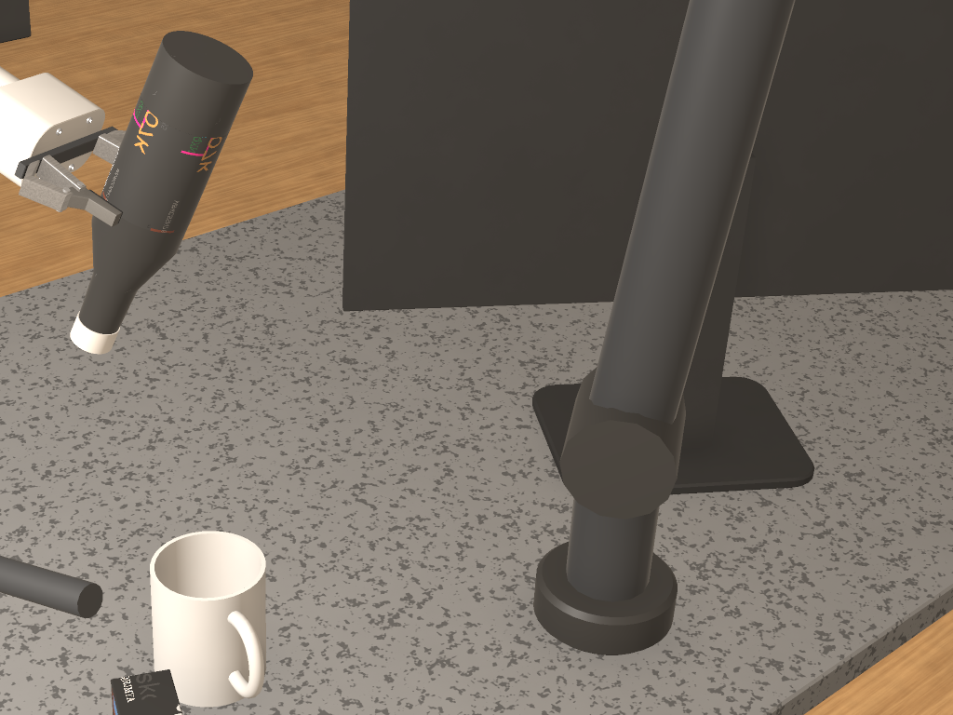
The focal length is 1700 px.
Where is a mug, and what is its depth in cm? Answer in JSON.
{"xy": [209, 628], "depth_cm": 112.3}
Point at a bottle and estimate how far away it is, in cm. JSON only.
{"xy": [160, 174], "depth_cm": 107.2}
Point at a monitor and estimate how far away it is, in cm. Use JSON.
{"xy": [557, 158], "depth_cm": 132.4}
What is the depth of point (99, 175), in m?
3.493
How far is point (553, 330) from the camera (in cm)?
164.4
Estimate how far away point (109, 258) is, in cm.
111.2
